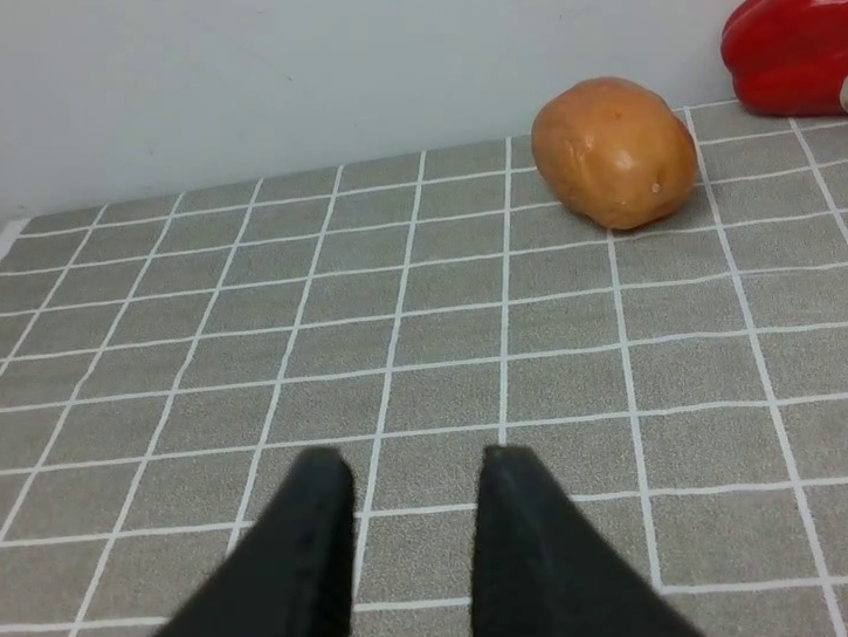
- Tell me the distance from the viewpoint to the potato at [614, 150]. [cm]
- About 45.7 centimeters.
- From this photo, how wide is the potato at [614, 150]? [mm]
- About 63 millimeters, judging by the image.
